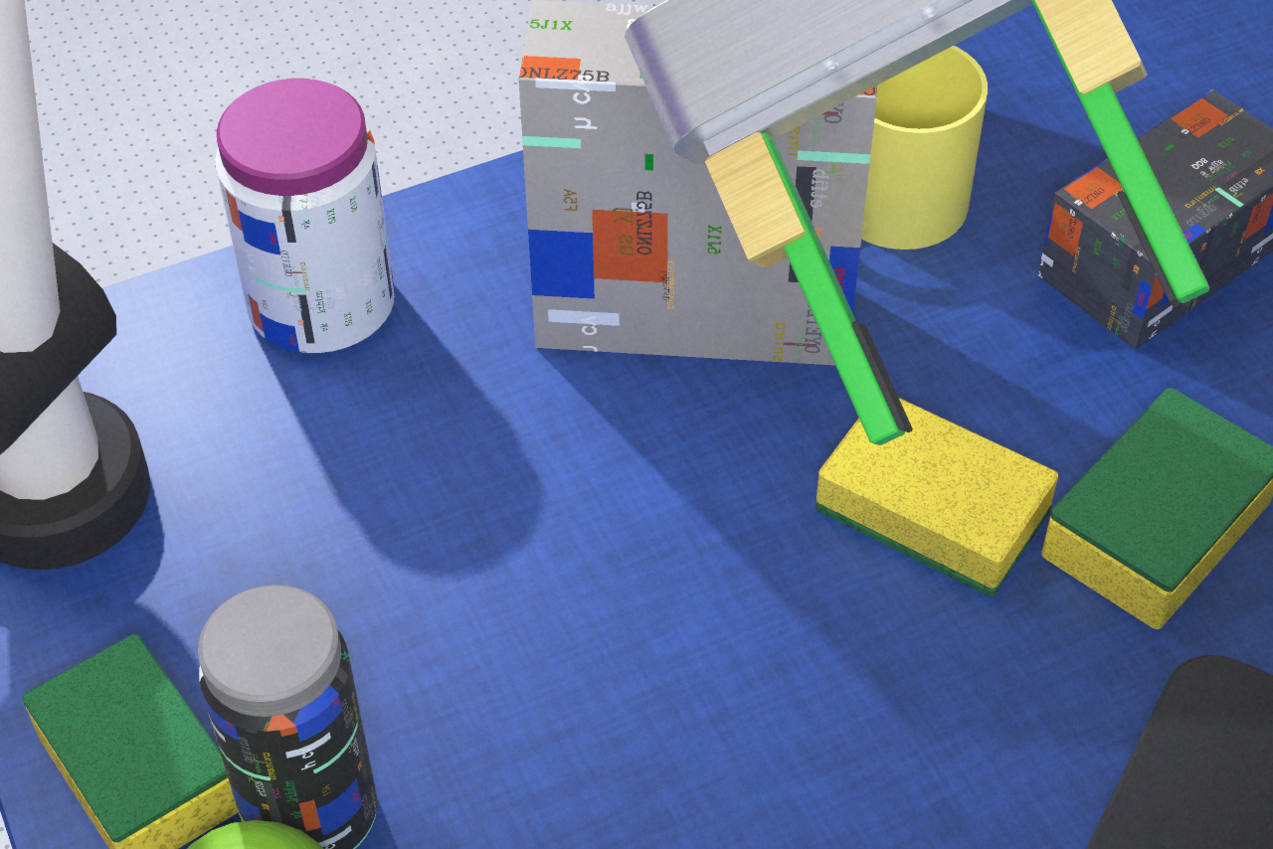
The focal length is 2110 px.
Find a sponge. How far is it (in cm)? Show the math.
Pixel: (939, 497)
Edge pixels: (840, 443), (1032, 538)
Span in pixels = sqrt((1032 - 840)^2 + (538 - 443)^2) = 214 px
Actual span: about 10.4 cm
Distance = focal length * actual span / span in pixels = 2110 * 10.4 / 214 = 102.5 cm
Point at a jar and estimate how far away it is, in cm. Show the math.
Pixel: (305, 214)
Edge pixels: (284, 79), (323, 351)
Span in pixels = sqrt((323 - 284)^2 + (351 - 79)^2) = 275 px
Actual span: about 14.6 cm
Distance = focal length * actual span / span in pixels = 2110 * 14.6 / 275 = 112.0 cm
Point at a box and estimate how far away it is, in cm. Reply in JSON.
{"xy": [660, 214], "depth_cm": 104.7}
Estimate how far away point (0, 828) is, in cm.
172.1
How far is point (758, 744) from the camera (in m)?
0.977
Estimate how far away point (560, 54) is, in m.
0.997
